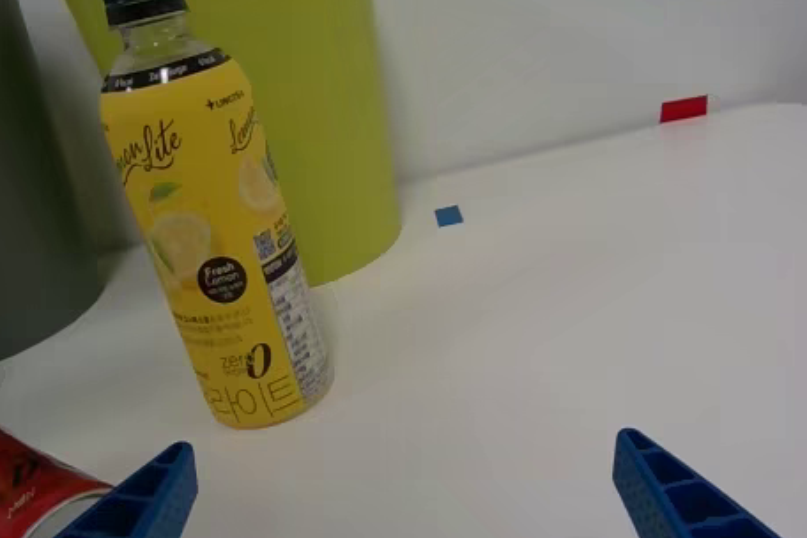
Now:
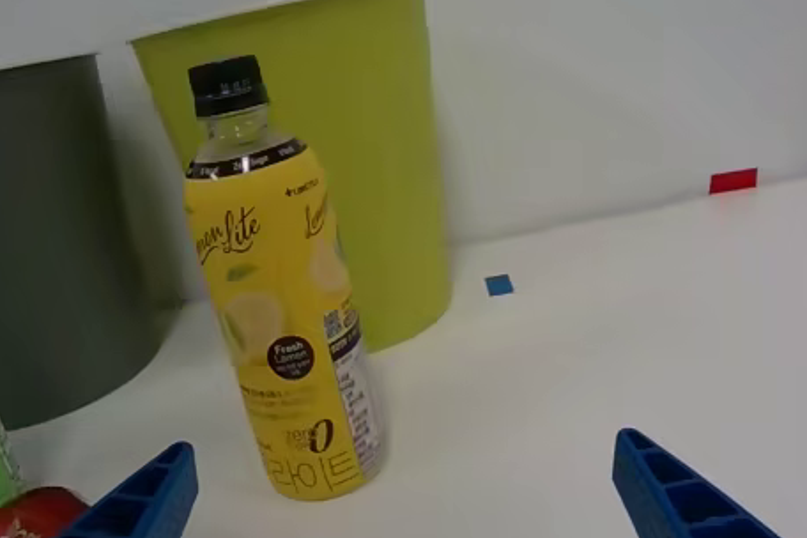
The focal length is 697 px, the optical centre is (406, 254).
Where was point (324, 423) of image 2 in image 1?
[261, 348]
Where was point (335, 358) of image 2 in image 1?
[269, 280]
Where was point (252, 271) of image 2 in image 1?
[175, 189]
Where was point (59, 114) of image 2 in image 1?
out of view
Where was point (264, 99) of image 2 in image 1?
[181, 6]
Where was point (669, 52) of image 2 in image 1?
out of view
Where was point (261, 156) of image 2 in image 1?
[179, 66]
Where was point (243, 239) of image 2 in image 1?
[163, 155]
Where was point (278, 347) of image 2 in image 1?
[208, 269]
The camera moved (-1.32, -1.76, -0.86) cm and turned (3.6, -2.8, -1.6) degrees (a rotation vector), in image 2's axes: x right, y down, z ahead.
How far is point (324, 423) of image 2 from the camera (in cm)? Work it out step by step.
Match in image 1: (261, 348)
Lens distortion: small
With the camera's turn undone = (261, 348) rotated by (-3.6, 2.8, 1.6) degrees = (292, 388)
Disparity in y = 388 - 423 = -35 px
Pixels from centre = 388 - 254 = 134 px
Depth = (focal length * move down - pixels from centre * move ahead) / disparity = (697 * (-1.76) - 134 * (-0.86)) / (-35) = (-1226.72 - (-115.24)) / (-35) = -1111.48 / (-35) = 31.8 cm
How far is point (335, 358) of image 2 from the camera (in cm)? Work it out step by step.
Match in image 1: (269, 280)
Lens distortion: small
With the camera's turn undone = (269, 280) rotated by (-3.6, 2.8, 1.6) degrees = (302, 320)
Disparity in y = 320 - 358 = -38 px
Pixels from centre = 320 - 254 = 66 px
Depth = (focal length * move down - pixels from centre * move ahead) / disparity = (697 * (-1.76) - 66 * (-0.86)) / (-38) = (-1226.72 - (-56.76)) / (-38) = -1169.96 / (-38) = 30.8 cm
